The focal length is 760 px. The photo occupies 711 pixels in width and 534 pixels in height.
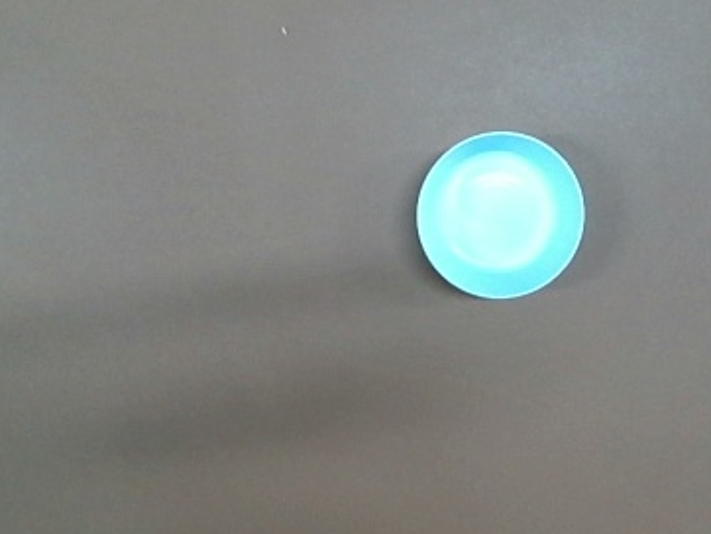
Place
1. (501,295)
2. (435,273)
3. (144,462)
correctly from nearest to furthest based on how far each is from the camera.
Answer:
(501,295) < (435,273) < (144,462)

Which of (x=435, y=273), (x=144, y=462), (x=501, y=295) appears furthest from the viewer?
(x=144, y=462)

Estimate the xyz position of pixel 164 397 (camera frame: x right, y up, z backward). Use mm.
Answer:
(-156, -107, -633)

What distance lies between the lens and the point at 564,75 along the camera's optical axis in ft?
1.843

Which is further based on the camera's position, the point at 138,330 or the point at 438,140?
the point at 138,330

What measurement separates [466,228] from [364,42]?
6.29 inches

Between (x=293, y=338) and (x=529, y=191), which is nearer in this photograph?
(x=529, y=191)

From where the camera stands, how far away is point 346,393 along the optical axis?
0.614 metres

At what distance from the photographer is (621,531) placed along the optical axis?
23.72 inches

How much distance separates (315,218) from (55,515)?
1.120 ft

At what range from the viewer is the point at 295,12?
0.579m

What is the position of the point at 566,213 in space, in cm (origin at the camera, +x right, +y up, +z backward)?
(15.6, 4.0, -55.2)

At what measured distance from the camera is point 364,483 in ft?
2.042

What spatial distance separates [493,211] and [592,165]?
0.271ft

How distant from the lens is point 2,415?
0.652 meters

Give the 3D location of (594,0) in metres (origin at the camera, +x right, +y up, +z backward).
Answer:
(0.176, 0.196, -0.552)

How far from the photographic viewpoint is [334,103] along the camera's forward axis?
585 mm

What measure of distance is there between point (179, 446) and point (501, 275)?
0.300m

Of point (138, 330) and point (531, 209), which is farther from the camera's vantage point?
point (138, 330)

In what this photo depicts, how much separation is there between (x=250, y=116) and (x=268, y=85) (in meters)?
0.027

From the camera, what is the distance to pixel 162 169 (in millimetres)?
607

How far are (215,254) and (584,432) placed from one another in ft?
1.074

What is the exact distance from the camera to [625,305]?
0.579 metres
